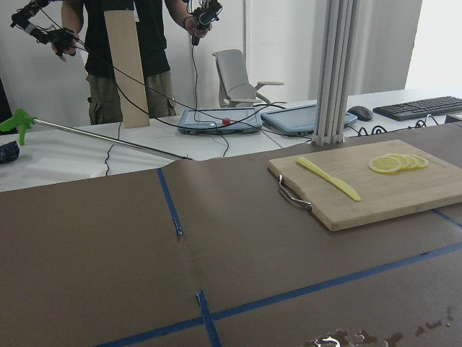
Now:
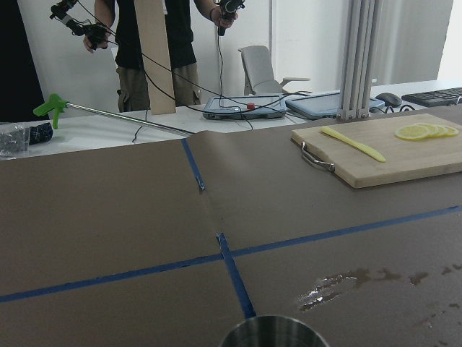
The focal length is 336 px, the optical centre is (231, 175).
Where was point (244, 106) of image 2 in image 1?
[219, 121]
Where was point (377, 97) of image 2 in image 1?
[349, 111]
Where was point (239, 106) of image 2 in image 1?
[214, 121]
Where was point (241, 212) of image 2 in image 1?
[220, 263]
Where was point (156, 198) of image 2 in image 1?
[132, 246]
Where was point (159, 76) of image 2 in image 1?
[131, 90]
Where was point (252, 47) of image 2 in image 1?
[226, 51]
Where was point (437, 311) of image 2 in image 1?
out of view
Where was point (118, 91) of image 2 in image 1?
[89, 99]
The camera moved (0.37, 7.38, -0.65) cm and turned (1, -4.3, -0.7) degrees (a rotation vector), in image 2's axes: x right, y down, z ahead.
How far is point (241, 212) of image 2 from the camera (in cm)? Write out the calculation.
Match in image 1: (220, 263)
Lens distortion: small
Corrected for the turn = (220, 263) rotated by (-1, 4.3, 0.7) degrees = (244, 269)
Shift in y = 269 - 212 = 57 px
Pixels from centre = 269 - 175 = 94 px
Depth = (focal length × move down - pixels from centre × move ahead) / shift = (336 × 7.38 - 94 × (-0.65)) / 57 = (2479.68 - (-61.1)) / 57 = 2540.78 / 57 = 44.6 cm
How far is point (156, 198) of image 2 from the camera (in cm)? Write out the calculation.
Match in image 1: (132, 246)
Lens distortion: small
Corrected for the turn = (132, 246) rotated by (-1, 4.3, 0.7) degrees = (158, 250)
Shift in y = 250 - 198 = 52 px
Pixels from centre = 250 - 175 = 75 px
Depth = (focal length × move down - pixels from centre × move ahead) / shift = (336 × 7.38 - 75 × (-0.65)) / 52 = (2479.68 - (-48.75)) / 52 = 2528.43 / 52 = 48.6 cm
